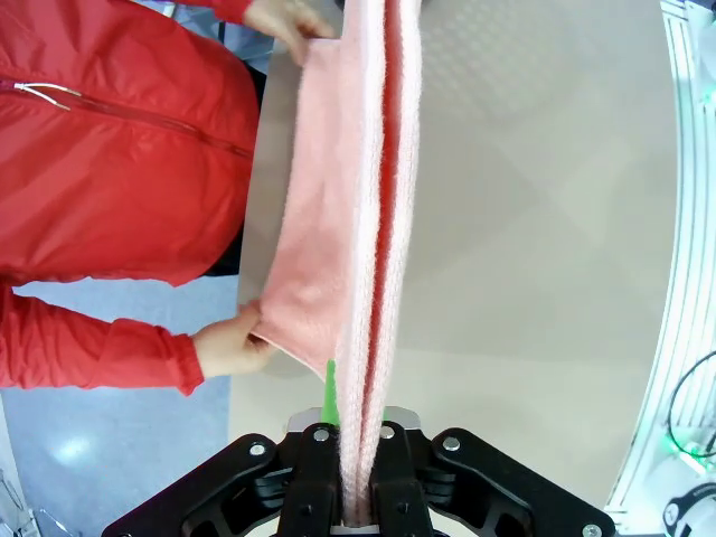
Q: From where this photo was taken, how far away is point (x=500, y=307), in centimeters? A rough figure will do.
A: 49 cm, roughly.
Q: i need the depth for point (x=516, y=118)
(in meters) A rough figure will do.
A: About 0.47 m from the camera.
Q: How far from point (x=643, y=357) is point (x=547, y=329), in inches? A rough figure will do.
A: Roughly 6 in.
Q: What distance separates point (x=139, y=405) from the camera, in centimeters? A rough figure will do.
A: It's 176 cm away.
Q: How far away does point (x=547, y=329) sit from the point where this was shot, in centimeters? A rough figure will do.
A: Around 47 cm.
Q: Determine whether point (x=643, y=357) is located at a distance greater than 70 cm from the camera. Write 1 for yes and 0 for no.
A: 0
